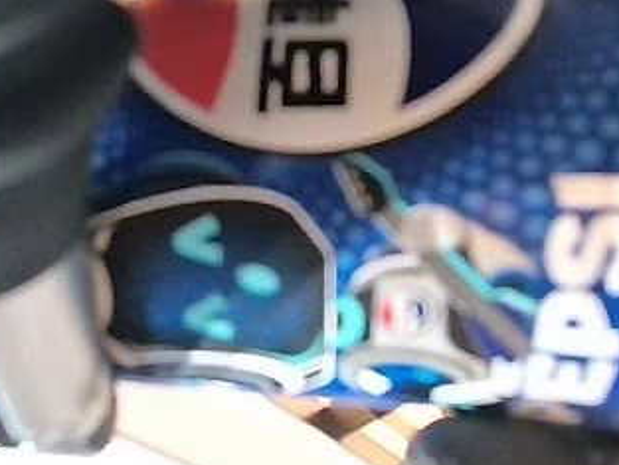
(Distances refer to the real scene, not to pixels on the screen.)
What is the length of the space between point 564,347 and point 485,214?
0.020 m

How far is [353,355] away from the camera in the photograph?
87 millimetres

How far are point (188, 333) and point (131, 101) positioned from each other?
0.110 feet

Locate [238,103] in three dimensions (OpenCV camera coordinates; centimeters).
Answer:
(-1.0, -1.8, 8.4)

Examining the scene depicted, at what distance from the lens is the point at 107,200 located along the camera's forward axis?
0.082 m

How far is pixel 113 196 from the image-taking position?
0.082 m

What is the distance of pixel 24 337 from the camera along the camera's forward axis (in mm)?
72

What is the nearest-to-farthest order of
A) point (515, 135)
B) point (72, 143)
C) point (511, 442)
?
point (72, 143)
point (515, 135)
point (511, 442)

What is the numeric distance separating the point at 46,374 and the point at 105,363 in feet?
0.037

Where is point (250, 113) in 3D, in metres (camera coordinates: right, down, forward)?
(-0.008, -0.016, 0.084)

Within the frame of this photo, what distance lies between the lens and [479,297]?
0.085 metres

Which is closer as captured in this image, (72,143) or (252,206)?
(72,143)

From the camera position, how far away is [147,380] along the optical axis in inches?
3.71

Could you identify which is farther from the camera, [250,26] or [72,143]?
[250,26]

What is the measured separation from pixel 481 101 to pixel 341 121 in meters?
0.017

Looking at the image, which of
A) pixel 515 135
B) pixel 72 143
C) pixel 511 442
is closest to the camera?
pixel 72 143

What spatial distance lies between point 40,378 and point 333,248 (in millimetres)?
43

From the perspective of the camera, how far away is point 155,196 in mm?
84

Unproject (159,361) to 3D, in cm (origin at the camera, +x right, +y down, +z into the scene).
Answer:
(-2.2, 1.9, 9.0)

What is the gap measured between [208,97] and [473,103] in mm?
34

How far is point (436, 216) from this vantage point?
0.275 feet

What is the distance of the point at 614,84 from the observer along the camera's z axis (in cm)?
8.5
